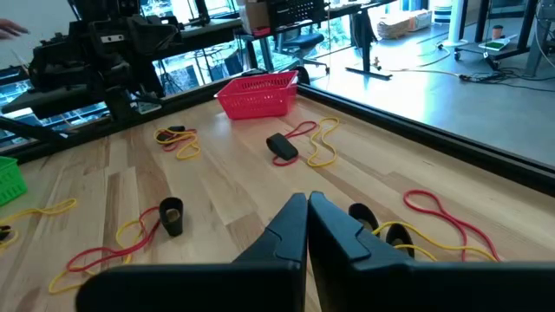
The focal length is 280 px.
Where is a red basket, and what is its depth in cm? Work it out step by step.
Position in the image: (257, 96)
Endpoints: (219, 102), (296, 92)
Size in pixels = sqrt((296 - 219)**2 + (102 - 92)**2) = 78 px
Physical size ~ 15.1 cm
Depth = focal length * physical size / size in pixels = 280 * 15.1 / 78 = 54.2 cm
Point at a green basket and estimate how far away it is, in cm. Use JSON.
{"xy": [12, 183], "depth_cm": 44.9}
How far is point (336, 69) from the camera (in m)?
3.587
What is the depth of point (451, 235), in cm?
24.8
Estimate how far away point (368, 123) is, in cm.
45.6
